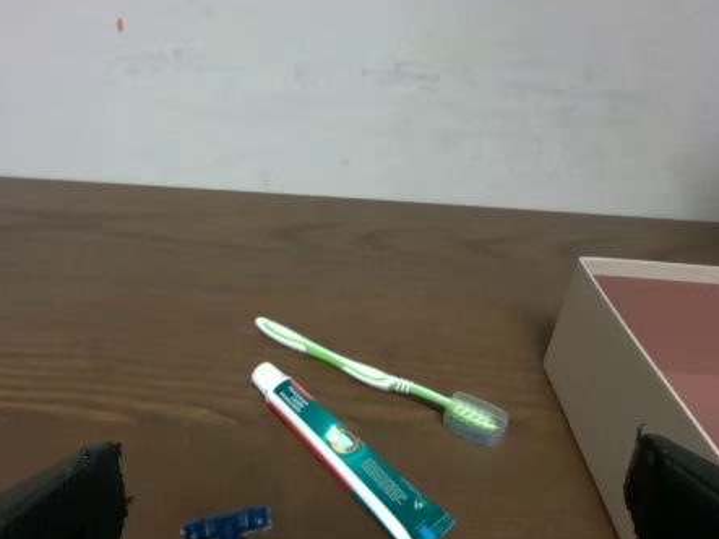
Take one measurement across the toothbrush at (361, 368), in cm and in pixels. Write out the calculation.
Real span: about 18.9 cm
Edge pixels: (255, 321), (502, 431)
Apparent span = sqrt((502 - 255)^2 + (431 - 321)^2) = 270 px
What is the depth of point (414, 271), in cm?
48.9
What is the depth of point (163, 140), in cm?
57.0
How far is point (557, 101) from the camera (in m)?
0.566
